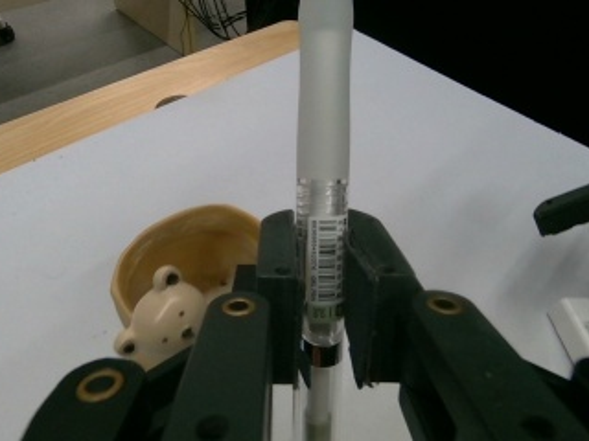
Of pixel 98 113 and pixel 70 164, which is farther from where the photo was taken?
pixel 98 113

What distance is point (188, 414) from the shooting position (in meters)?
0.049

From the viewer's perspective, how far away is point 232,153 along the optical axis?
0.345 metres

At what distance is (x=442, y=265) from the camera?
11.33 inches

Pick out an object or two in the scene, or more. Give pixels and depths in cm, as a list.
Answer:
- pen (321,267): 9.0 cm
- cup (184,256): 21.3 cm

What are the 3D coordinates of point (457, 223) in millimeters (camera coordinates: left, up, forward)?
(-126, -2, 316)

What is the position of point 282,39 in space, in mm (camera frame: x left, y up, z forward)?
(16, 242, 531)

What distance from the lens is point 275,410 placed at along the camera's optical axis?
21.4 cm

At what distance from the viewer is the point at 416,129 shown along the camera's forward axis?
0.390 meters

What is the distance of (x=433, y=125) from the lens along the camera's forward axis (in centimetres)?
39.7

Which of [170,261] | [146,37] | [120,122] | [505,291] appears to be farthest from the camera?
[146,37]

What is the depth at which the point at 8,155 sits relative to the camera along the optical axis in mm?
349

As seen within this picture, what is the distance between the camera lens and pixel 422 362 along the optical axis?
6.9 cm

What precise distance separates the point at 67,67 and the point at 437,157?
162.8cm

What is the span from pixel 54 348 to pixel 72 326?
1.5 centimetres

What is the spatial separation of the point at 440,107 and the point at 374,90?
0.070 meters

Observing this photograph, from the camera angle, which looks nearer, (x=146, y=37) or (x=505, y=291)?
(x=505, y=291)

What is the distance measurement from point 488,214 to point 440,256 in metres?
0.066
